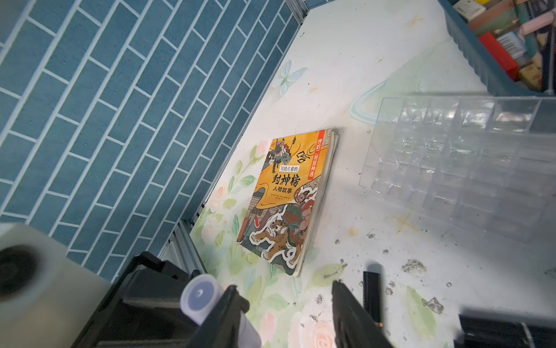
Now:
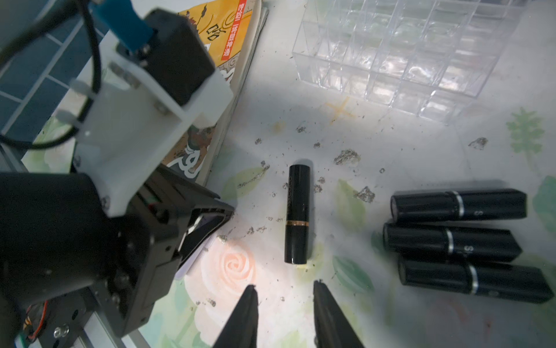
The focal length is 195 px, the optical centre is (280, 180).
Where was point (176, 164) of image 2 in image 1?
[280, 255]
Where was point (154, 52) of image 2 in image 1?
moved
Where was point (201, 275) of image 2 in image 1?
[299, 346]
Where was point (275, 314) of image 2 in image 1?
out of view
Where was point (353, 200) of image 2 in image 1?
[422, 308]
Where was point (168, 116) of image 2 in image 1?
moved
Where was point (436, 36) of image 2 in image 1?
[493, 161]
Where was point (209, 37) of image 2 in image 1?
[299, 160]
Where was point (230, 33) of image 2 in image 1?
[313, 159]
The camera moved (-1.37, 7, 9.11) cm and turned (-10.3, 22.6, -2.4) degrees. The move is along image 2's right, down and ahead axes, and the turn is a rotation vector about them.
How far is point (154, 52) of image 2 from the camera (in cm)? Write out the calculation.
Match in image 1: it moved, so can't triangulate
Depth by eye ≈ 7.3 cm
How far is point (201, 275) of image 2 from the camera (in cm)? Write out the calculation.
Match in image 1: (299, 346)
Lens distortion: small, but non-square pixels can throw off triangulation
Depth by eye ≈ 19.7 cm
